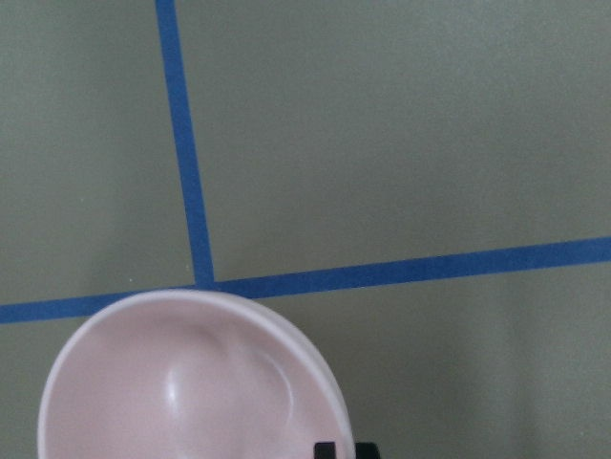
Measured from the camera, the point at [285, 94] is 20 centimeters away.
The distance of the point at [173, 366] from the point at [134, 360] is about 2 centimeters.
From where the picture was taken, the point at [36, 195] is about 23 centimeters away.
